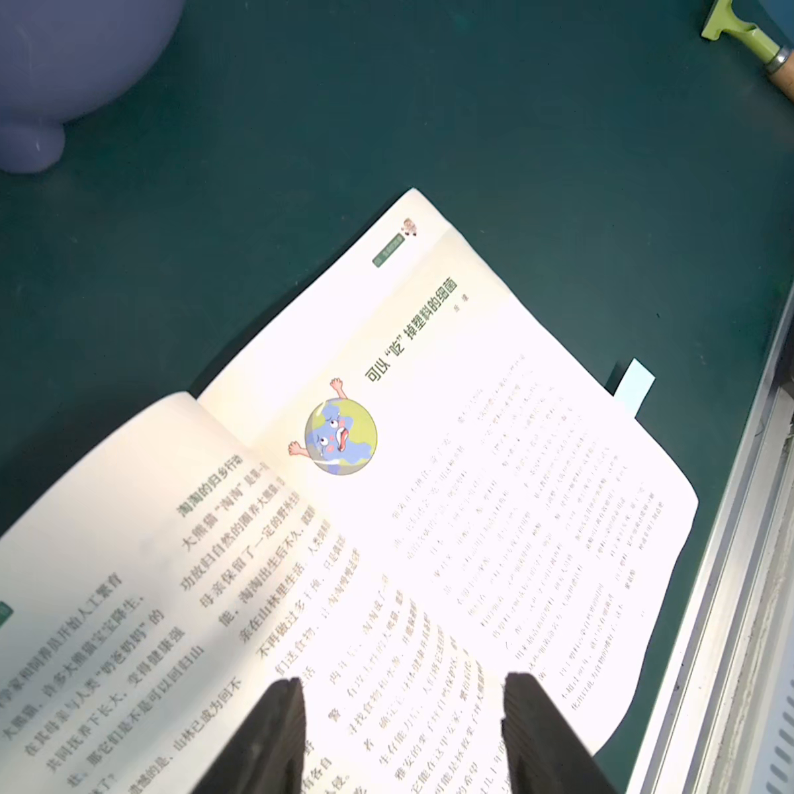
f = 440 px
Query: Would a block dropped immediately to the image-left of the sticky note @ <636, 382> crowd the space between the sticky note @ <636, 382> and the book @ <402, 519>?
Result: yes
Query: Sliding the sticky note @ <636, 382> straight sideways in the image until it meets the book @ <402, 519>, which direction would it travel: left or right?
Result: left
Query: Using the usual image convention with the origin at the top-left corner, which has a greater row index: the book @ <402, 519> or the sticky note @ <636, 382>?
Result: the book
